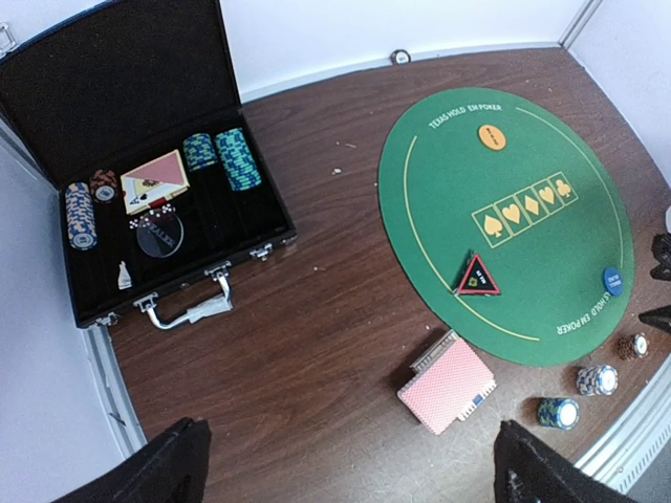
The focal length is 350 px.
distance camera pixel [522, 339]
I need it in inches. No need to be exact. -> 17
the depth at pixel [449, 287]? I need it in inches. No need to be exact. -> 17
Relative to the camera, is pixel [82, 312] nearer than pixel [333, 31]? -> yes
